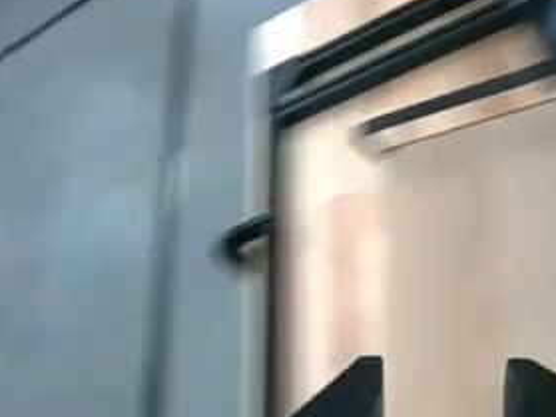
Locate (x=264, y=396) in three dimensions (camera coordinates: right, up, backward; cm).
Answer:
(-1.2, -17.5, -59.9)

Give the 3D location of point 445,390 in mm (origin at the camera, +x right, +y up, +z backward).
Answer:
(93, -101, -344)

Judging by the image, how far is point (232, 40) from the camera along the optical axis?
2564 millimetres

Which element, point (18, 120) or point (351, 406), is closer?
point (351, 406)

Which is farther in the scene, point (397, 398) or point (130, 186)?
point (130, 186)

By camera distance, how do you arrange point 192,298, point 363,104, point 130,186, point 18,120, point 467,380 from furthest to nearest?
point 18,120 → point 130,186 → point 192,298 → point 363,104 → point 467,380

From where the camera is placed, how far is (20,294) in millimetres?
2731

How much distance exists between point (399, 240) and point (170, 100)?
7.674ft

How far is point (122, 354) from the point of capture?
218.3 cm

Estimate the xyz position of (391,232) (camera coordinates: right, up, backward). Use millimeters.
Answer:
(75, -15, -416)

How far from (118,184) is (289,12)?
1887 mm

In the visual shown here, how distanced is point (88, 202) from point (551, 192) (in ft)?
8.268

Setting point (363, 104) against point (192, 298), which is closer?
point (363, 104)

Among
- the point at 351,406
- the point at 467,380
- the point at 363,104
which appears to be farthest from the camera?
the point at 363,104

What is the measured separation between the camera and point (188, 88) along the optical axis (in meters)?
2.612

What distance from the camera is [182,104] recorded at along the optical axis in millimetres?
2592

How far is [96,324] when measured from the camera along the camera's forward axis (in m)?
2.341

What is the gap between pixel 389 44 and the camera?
0.702 m

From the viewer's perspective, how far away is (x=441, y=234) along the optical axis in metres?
0.391

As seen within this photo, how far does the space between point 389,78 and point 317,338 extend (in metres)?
0.282

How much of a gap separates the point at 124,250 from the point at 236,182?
0.533 metres

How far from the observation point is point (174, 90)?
2673 mm

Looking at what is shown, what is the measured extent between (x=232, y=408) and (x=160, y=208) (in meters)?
0.872
